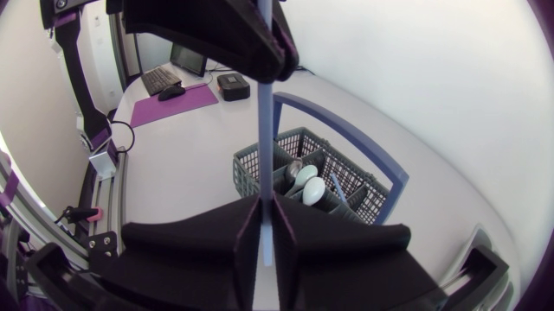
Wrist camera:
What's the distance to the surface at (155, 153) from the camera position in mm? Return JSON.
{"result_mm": 476}
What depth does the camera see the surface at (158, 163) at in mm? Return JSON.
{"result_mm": 445}
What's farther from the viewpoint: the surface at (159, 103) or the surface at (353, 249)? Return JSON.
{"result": "surface at (159, 103)"}
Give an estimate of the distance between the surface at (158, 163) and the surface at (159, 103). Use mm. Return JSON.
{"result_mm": 384}
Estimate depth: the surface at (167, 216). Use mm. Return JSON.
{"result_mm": 332}
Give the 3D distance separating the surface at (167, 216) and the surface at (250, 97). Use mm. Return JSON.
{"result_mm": 539}
